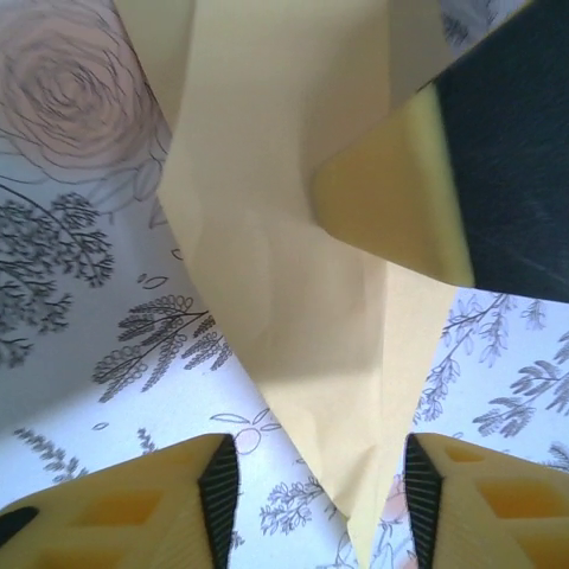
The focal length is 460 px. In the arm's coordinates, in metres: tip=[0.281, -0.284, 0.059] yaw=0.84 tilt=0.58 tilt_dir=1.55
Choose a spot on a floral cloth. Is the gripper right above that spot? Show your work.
Floral cloth: at (80, 358)
Going straight down, the gripper lands at: (248, 391)
Gap right in the image ≈ -0.044 m
Gap up in the image ≈ 0.016 m
Image right, in the arm's axes = (cos(yaw), sin(yaw)) = (cos(0.84), sin(0.84)) = (0.667, 0.745)
Image up, in the arm's axes = (-sin(yaw), cos(yaw)) = (-0.745, 0.667)
Move = gap right × image right + gap up × image up = -0.044 × (0.667, 0.745) + 0.016 × (-0.745, 0.667) = (-0.041, -0.022) m
Target = tip + move = (0.281, -0.284) + (-0.041, -0.022) = (0.240, -0.306) m
Distance to move = √((-0.041)² + (-0.022)²) = 0.047 m
Lined up (within 0.02 m)? 0.047 ≥ 0.02, so no
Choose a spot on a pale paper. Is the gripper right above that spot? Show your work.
Pale paper: at (333, 328)
Going straight down, the gripper lands at: (248, 391)
Gap right in the image ≈ 0.024 m
Gap up in the image ≈ 0.019 m
Image right, in the arm's axes = (cos(yaw), sin(yaw)) = (cos(0.84), sin(0.84)) = (0.667, 0.745)
Image up, in the arm's axes = (-sin(yaw), cos(yaw)) = (-0.745, 0.667)
Move = gap right × image right + gap up × image up = 0.024 × (0.667, 0.745) + 0.019 × (-0.745, 0.667) = (0.002, 0.031) m
Target = tip + move = (0.281, -0.284) + (0.002, 0.031) = (0.283, -0.253) m
Distance to move = √(0.002² + 0.031²) = 0.031 m
Lined up (within 0.02 m)? 0.031 ≥ 0.02, so no
